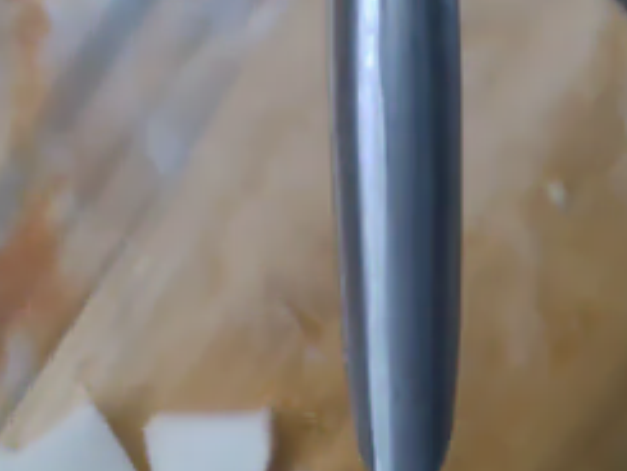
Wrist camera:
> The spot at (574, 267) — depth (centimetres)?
31.0
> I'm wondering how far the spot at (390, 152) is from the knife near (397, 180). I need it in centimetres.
0.4
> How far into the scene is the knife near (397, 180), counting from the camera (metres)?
0.145
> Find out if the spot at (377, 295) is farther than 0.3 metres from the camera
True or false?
false
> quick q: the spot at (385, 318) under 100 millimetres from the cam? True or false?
false
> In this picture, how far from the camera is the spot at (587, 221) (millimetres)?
309
